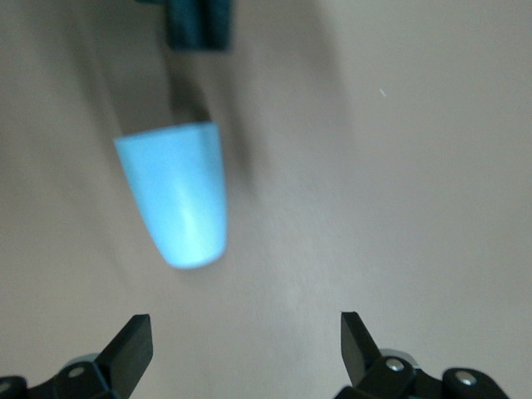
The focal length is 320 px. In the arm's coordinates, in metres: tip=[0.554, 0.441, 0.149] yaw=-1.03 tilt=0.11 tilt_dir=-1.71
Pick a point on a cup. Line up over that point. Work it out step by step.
Cup: pixel (179, 194)
Going straight down, the gripper lands at: (242, 237)
Error right in the image ≈ -0.042 m
Error up in the image ≈ 0.054 m
Image right, in the arm's axes = (cos(yaw), sin(yaw)) = (cos(-1.03), sin(-1.03)) = (0.515, -0.857)
Image up, in the arm's axes = (-sin(yaw), cos(yaw)) = (0.857, 0.515)
Move = error right × image right + error up × image up = -0.042 × (0.515, -0.857) + 0.054 × (0.857, 0.515) = (0.025, 0.064) m
Goal = tip + move = (0.554, 0.441) + (0.025, 0.064) = (0.579, 0.505) m
Length of the move = √(0.025² + 0.064²) = 0.069 m
Lined up before moving (within 0.02 m)? 0.069 ≥ 0.02, so no
